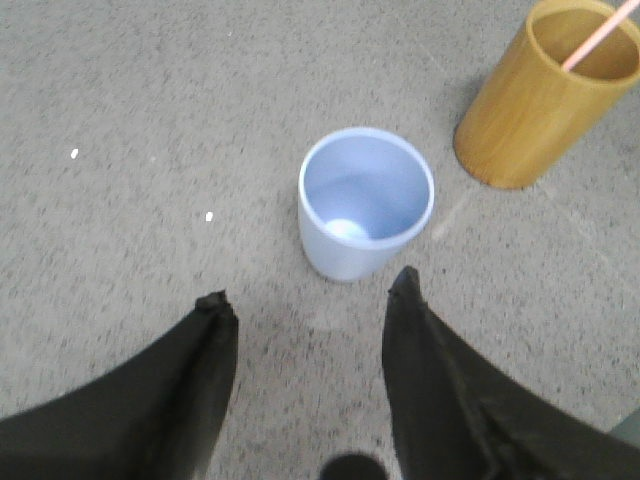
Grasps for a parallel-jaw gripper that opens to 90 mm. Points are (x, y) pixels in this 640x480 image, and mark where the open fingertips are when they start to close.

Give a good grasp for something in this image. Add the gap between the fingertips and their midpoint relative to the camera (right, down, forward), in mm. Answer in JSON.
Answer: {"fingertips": [[290, 183], [429, 231]], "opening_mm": 90, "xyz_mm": [24, -7, 302]}

